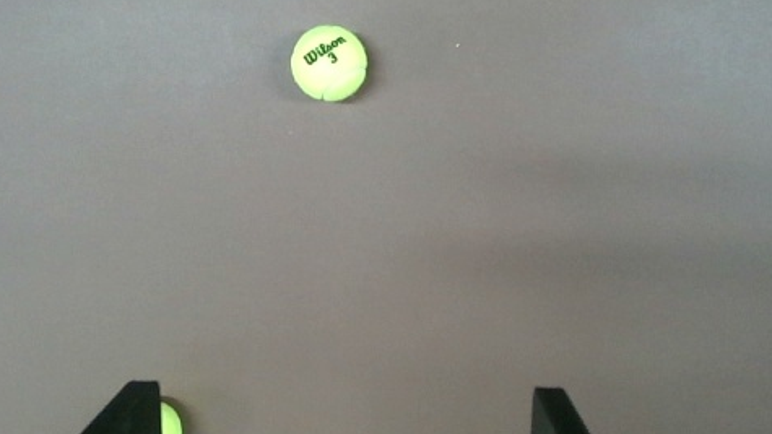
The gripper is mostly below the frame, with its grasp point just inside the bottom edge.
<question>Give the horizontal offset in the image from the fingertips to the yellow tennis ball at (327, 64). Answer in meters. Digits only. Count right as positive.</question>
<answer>-0.043</answer>
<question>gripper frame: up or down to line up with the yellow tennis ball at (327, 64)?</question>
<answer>up</answer>
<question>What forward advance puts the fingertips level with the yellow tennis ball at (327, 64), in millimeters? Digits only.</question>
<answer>403</answer>
